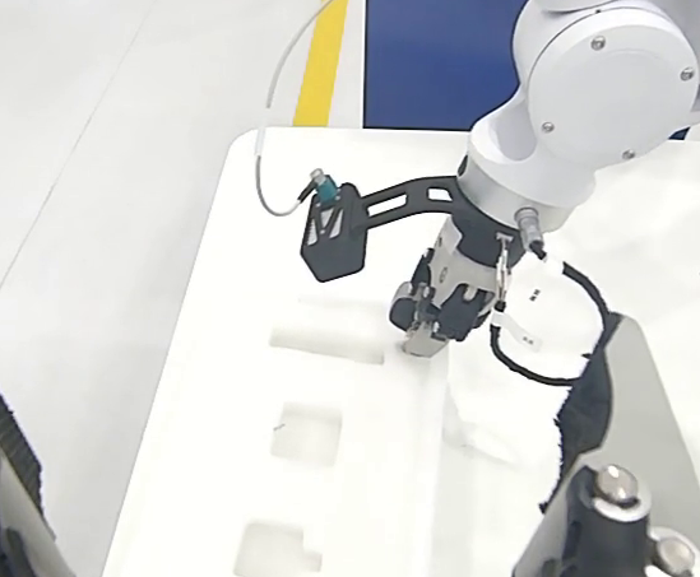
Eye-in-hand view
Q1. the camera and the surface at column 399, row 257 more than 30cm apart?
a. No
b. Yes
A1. b. Yes

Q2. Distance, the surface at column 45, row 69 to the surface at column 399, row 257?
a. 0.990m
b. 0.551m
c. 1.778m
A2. c. 1.778m

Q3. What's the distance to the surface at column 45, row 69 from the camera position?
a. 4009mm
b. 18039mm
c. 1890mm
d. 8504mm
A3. c. 1890mm

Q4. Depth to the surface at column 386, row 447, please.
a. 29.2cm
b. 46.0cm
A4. b. 46.0cm

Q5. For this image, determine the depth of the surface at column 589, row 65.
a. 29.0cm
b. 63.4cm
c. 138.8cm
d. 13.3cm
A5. a. 29.0cm

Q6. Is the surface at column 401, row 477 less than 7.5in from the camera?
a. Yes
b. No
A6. b. No

